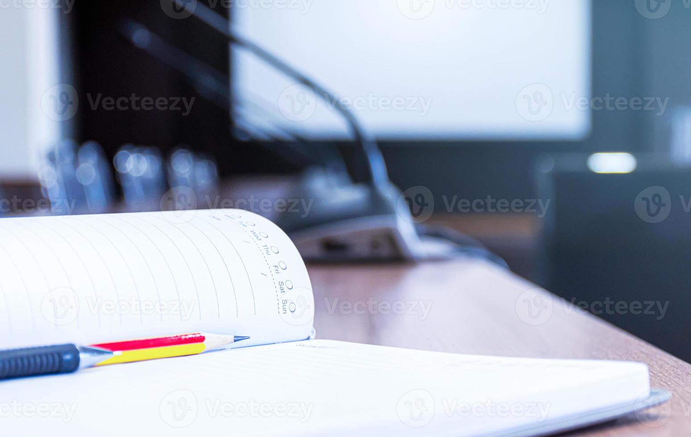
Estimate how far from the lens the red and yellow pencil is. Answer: Roughly 43.6 centimeters.
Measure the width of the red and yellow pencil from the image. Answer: Roughly 0.8 centimeters.
